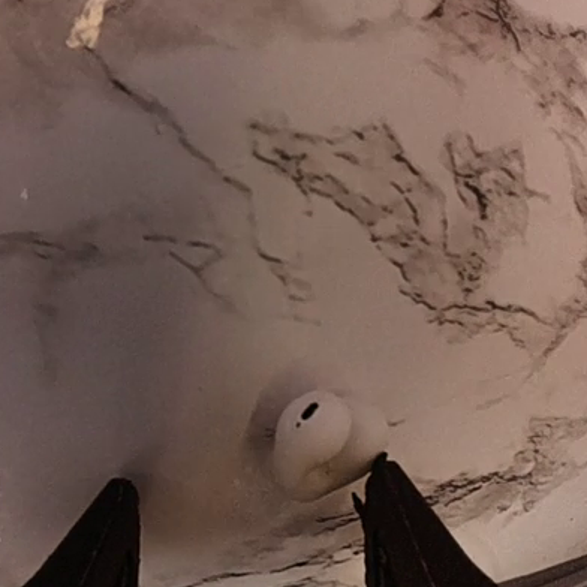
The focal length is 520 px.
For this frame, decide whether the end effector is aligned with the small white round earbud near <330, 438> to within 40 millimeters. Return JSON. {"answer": true}
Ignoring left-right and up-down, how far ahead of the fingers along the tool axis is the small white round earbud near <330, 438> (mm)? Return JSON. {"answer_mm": 6}
